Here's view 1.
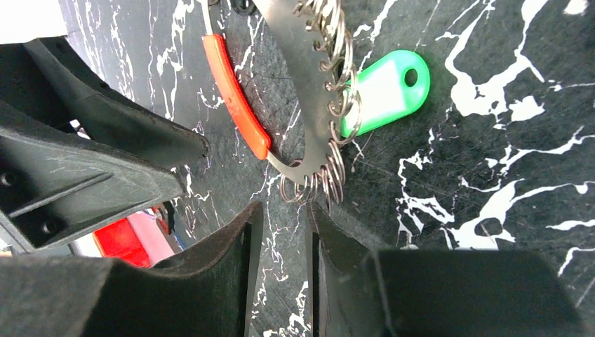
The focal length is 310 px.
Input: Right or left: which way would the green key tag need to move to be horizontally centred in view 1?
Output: Left
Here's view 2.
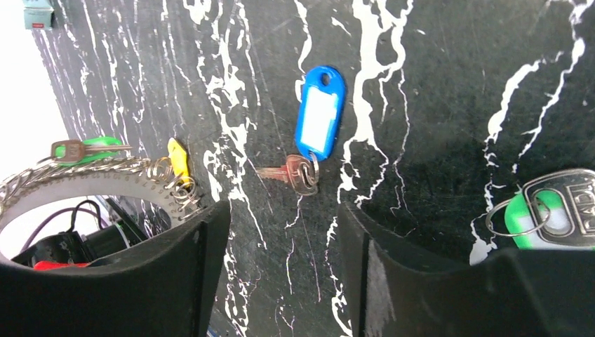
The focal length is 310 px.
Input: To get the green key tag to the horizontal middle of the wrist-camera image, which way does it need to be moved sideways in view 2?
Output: Right
